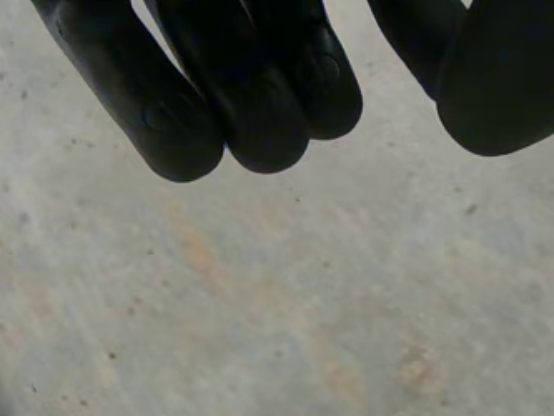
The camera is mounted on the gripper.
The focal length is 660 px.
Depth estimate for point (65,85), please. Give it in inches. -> 23.5in
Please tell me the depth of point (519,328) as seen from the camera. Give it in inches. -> 20.1in
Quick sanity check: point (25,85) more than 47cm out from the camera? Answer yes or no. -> Yes
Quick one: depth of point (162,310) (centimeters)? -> 55.3cm
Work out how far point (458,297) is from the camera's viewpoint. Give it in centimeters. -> 52.2cm
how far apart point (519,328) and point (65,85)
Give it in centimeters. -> 44.2cm
